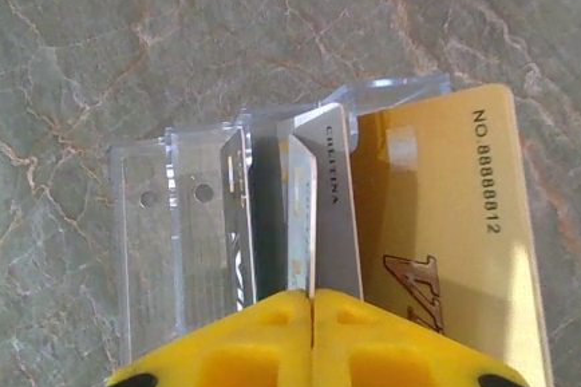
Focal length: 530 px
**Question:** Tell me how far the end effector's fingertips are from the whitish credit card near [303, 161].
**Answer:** The whitish credit card near [303, 161] is 1.3 in away.

